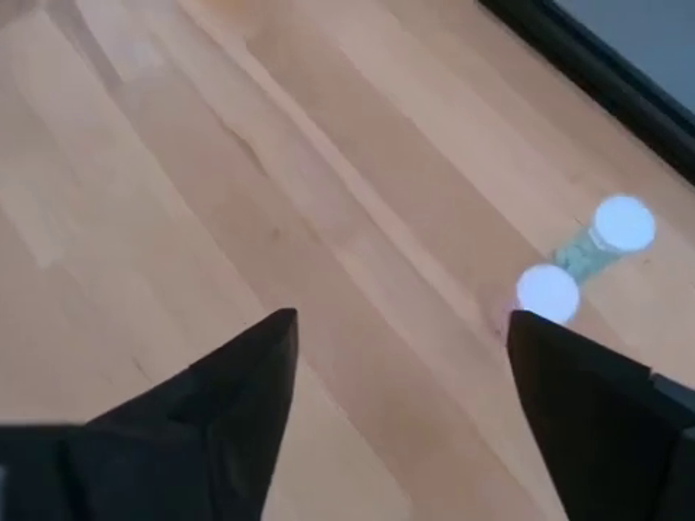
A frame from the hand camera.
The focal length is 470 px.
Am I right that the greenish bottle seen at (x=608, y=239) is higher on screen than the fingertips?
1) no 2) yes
2
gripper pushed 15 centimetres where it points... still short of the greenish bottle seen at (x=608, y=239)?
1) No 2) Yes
1
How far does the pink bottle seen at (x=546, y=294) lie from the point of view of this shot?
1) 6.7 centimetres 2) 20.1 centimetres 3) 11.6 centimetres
2
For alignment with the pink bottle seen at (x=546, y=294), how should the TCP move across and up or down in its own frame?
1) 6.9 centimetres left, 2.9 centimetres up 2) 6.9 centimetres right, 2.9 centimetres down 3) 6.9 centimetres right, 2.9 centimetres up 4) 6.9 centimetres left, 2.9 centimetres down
2
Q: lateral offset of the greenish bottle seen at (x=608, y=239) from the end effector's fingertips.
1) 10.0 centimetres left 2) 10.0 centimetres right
2
